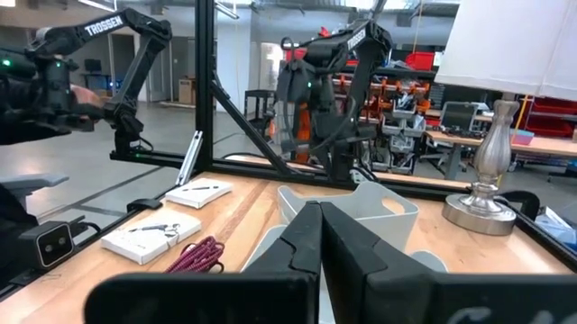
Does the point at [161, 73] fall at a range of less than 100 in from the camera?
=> No
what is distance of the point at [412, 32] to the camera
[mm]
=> ~4188 mm
